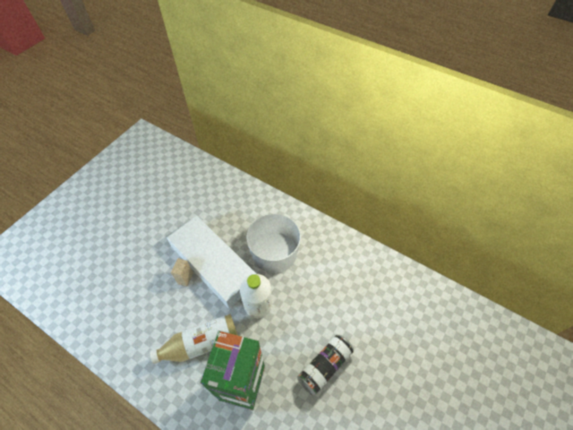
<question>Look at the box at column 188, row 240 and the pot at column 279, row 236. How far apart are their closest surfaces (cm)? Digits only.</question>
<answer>2.5</answer>
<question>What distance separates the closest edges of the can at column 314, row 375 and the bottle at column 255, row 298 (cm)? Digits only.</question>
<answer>15.3</answer>
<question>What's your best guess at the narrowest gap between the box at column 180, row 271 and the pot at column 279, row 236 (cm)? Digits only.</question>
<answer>15.2</answer>
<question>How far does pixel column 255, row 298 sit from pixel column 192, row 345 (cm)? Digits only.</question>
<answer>17.0</answer>
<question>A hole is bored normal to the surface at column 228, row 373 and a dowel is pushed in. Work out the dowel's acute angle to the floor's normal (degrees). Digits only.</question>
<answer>0</answer>
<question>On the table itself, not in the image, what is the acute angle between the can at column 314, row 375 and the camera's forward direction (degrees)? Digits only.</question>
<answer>46</answer>
